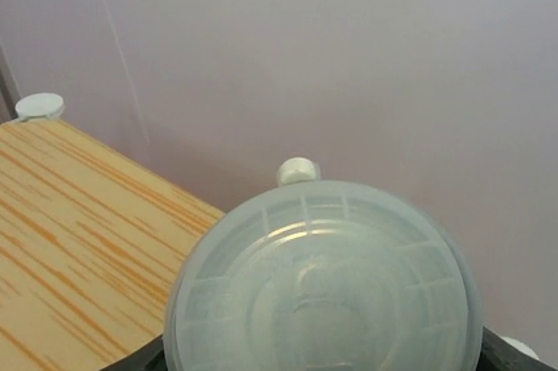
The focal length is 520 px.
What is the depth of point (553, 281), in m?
0.367
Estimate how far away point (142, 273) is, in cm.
30.4
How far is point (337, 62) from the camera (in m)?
0.351
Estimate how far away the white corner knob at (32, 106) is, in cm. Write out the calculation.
True span ≈ 3.7 cm
Edges: (15, 107), (64, 105)
Span in the image = √((64 - 15)² + (107 - 105)²) = 49 px
Distance = focal length · true span / span in the image = 520 · 3.7 / 49 = 39.3 cm
